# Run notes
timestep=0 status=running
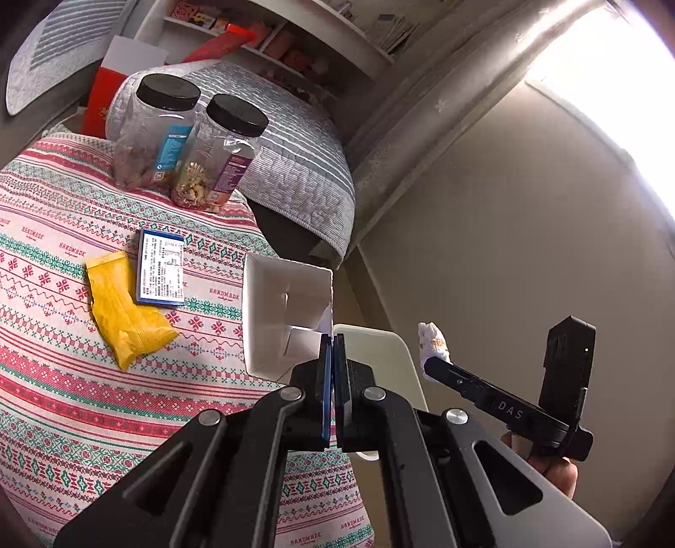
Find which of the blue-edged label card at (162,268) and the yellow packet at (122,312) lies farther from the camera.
the blue-edged label card
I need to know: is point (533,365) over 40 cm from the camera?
yes
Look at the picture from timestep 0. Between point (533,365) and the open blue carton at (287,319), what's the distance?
69.0 cm
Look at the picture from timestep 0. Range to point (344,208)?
51.8 cm
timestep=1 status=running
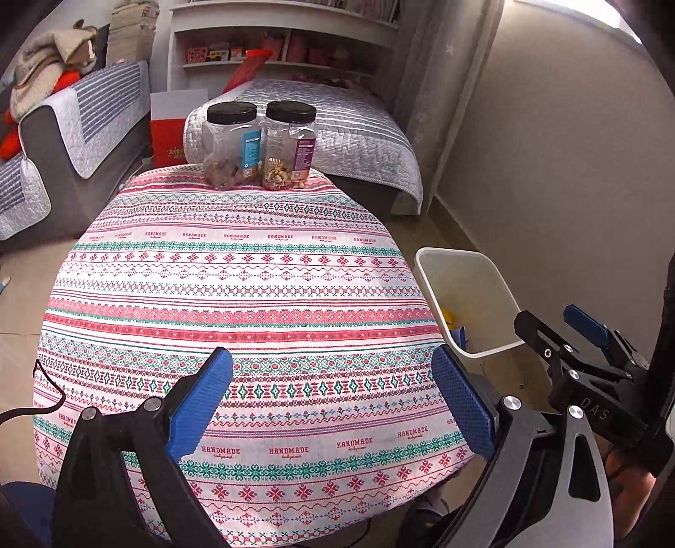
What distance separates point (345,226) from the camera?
45.1 cm
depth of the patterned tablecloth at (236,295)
32.4 cm
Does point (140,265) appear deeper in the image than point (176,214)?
no
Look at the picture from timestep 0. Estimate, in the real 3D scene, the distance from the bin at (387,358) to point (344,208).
32.7 cm
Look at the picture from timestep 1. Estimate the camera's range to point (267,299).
32.9 cm
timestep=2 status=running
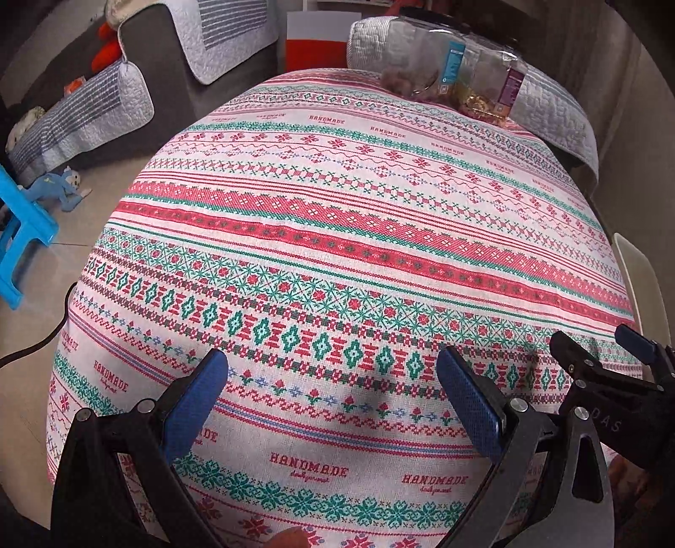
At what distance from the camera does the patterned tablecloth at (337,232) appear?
17.7 cm
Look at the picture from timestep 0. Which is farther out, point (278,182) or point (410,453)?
point (278,182)
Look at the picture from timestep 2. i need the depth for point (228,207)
19.0 cm
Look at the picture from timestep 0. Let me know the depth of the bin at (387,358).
52.4 cm
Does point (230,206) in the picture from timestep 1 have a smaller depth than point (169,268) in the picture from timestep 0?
no
